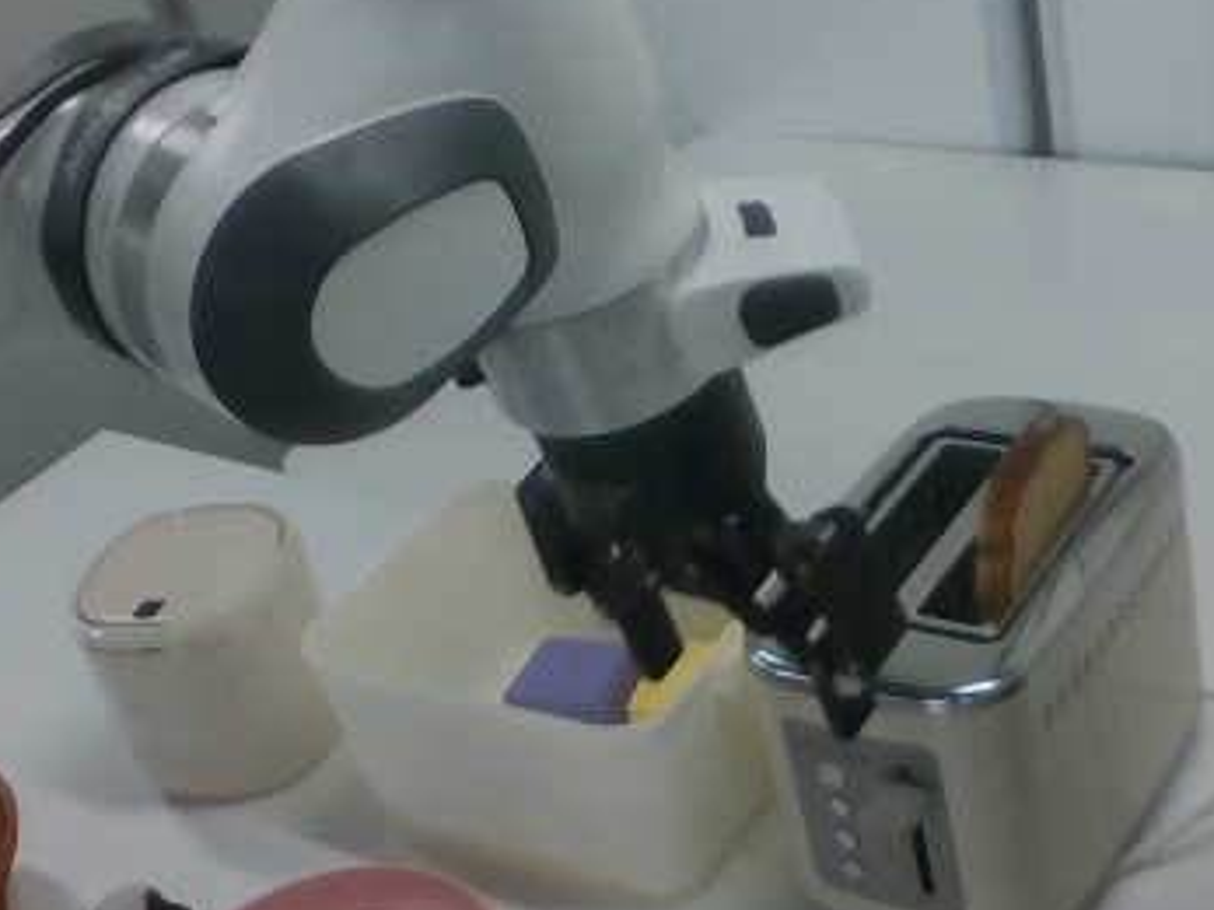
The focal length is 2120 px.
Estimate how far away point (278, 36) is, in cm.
58.8
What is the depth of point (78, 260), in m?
0.620
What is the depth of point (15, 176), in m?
0.636
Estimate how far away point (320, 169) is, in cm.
56.9
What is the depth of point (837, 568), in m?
0.716
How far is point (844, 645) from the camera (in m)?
0.733
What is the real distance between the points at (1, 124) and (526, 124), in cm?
16.8
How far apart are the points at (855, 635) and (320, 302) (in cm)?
24.5
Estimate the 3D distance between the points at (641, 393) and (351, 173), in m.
0.137
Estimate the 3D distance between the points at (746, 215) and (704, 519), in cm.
10.3
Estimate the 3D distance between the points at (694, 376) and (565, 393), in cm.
4.2
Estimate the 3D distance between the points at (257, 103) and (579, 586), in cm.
28.8
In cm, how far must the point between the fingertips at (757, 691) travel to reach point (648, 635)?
4.8
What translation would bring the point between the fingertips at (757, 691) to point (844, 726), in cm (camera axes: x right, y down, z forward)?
3.0, 1.0, -3.9
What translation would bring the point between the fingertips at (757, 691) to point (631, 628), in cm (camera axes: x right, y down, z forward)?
-4.9, -2.4, 0.2
